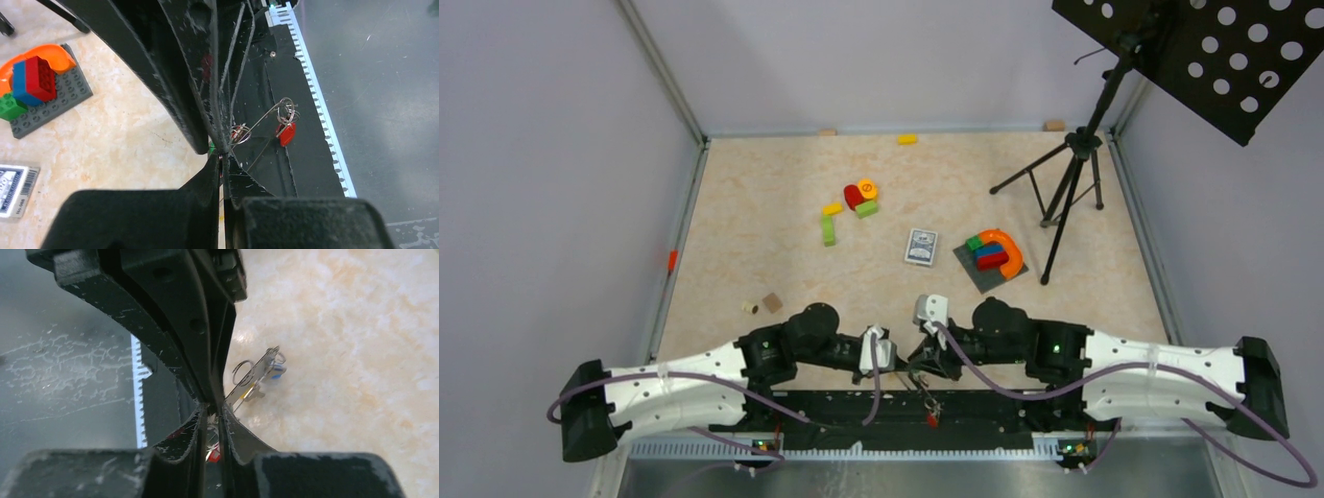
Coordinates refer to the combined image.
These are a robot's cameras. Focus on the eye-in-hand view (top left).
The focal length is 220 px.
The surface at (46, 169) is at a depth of 31.7 centimeters.
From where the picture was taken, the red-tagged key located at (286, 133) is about 28.9 centimeters away.
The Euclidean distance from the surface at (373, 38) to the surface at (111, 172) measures 42.8 centimeters.
